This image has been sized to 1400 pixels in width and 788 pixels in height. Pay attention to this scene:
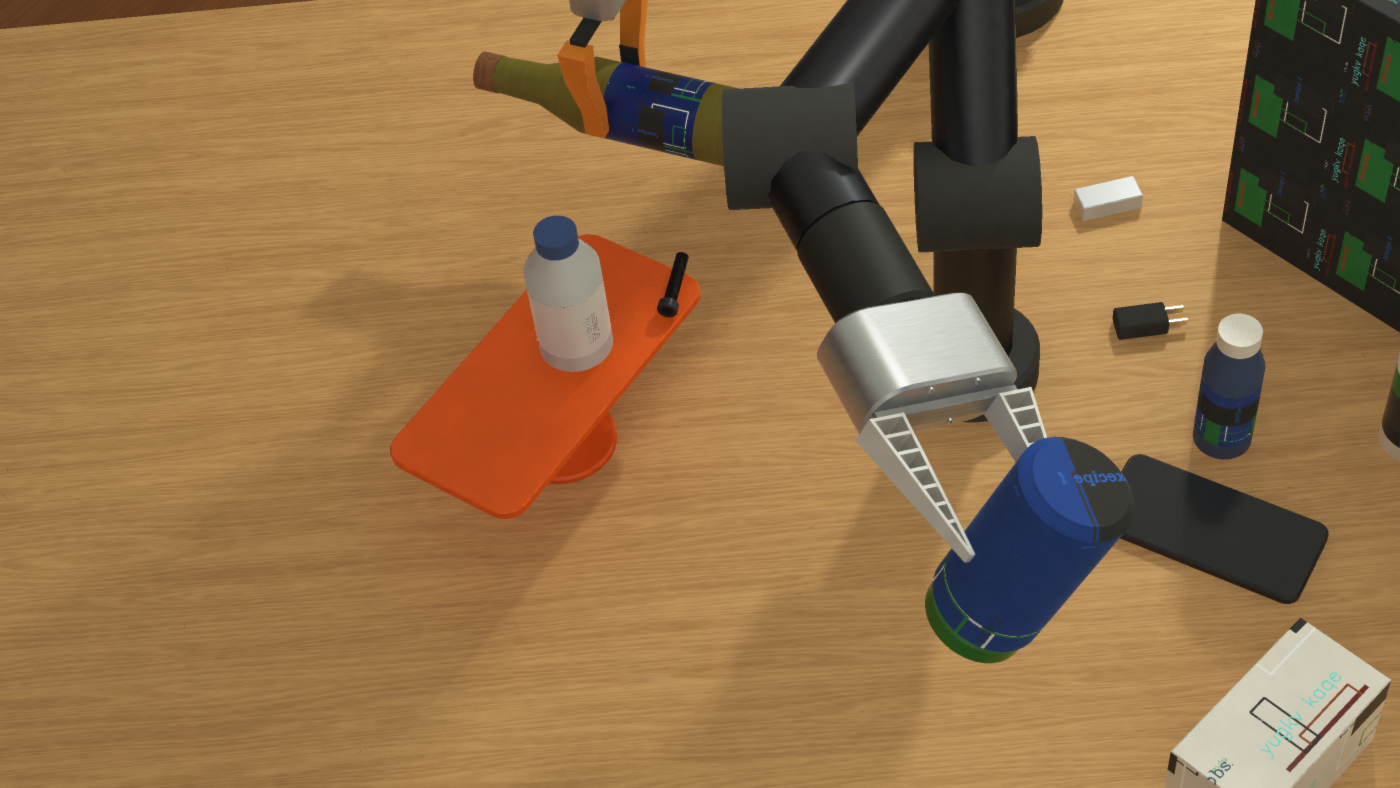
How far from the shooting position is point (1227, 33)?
6.157 ft

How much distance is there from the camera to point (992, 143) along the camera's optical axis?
4.856 ft

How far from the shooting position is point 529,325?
1.615 metres

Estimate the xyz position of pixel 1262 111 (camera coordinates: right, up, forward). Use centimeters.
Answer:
(41.5, 20.8, 163.1)

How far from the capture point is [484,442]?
5.088 feet

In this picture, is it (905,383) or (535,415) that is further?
(535,415)

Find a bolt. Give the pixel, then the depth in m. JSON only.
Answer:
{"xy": [673, 287], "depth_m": 1.612}

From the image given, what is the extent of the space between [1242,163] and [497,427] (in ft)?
1.981

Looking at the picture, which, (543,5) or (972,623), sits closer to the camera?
(972,623)

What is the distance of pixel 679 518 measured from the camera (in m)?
1.608

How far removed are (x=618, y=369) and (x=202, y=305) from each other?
0.396 metres

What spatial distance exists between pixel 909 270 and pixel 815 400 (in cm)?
35.8

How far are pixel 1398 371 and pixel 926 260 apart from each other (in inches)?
15.01

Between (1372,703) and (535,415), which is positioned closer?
(1372,703)

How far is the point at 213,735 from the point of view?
1525mm

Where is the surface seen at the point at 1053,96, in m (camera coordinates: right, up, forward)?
(0.295, 0.249, 1.846)

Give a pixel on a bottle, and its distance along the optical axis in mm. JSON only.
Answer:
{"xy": [567, 297], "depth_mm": 1522}

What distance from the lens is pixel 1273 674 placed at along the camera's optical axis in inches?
55.10

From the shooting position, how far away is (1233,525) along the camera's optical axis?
1.556m
